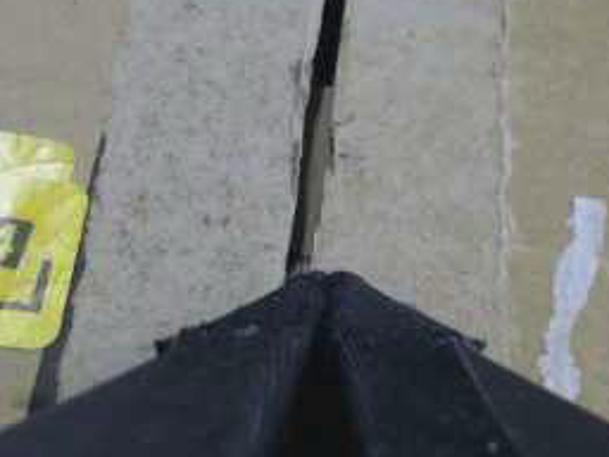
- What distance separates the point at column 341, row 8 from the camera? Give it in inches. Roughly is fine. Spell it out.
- nine inches
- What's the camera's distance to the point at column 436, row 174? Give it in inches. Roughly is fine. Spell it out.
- eight inches
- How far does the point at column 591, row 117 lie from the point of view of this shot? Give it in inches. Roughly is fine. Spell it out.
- nine inches
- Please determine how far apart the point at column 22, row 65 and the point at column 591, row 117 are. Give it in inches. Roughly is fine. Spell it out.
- three inches
